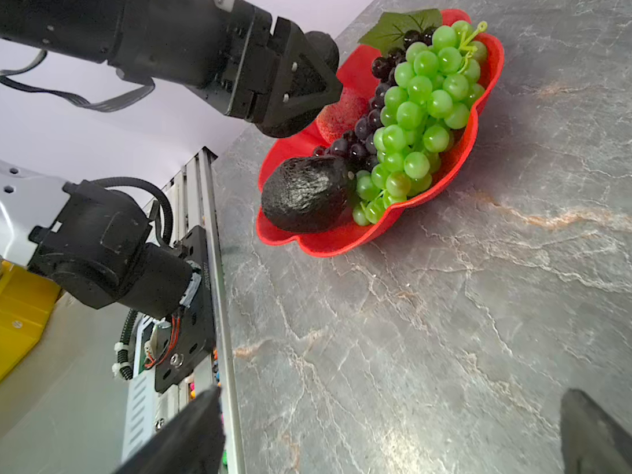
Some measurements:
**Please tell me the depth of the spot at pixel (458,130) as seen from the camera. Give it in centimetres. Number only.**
26.0

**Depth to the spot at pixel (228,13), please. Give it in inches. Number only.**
9.4

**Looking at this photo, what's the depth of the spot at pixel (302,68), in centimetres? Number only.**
26.2

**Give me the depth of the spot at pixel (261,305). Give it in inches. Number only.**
15.2

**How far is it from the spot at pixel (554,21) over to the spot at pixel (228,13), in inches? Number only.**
10.6

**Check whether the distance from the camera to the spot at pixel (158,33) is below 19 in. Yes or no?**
yes

